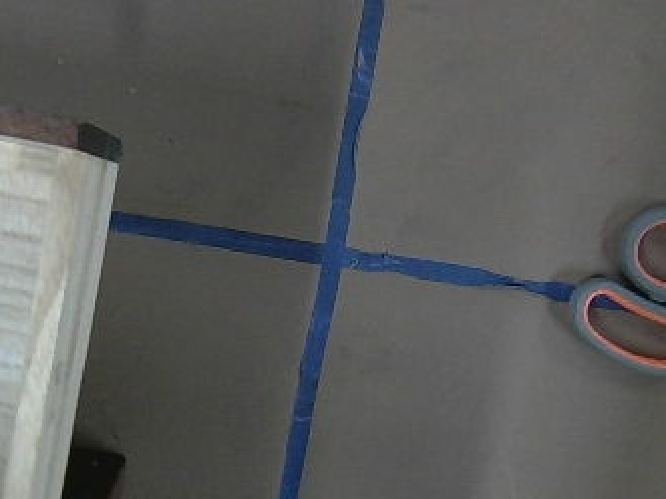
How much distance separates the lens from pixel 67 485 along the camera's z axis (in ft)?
1.34

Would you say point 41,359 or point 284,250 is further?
point 284,250

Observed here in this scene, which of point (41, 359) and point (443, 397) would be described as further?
point (443, 397)

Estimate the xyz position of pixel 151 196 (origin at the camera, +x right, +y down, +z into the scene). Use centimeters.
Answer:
(-8.8, -2.6, 45.4)

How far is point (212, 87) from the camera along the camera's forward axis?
0.45 meters

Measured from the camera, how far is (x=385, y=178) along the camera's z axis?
0.46 m

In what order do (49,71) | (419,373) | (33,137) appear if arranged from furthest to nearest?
(419,373)
(49,71)
(33,137)

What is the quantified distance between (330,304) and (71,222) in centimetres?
19.9

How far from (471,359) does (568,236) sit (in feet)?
0.25

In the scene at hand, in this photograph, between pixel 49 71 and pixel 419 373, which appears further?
pixel 419 373

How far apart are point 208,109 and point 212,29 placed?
0.120 feet

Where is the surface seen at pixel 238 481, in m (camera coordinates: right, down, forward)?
(-0.049, 0.120, 0.473)

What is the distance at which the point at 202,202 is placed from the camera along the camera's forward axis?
17.95 inches

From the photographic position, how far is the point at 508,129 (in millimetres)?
462

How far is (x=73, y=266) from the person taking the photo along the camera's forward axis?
0.957 ft

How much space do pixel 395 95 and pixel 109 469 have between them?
227 mm

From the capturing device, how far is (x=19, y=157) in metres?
0.29

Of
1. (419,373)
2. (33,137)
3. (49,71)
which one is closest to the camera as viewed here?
(33,137)

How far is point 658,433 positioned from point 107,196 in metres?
0.31

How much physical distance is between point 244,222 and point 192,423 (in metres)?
0.11

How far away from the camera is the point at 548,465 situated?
484mm

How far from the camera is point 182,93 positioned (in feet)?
1.47

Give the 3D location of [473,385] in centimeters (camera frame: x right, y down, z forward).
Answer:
(7.1, 6.9, 47.6)
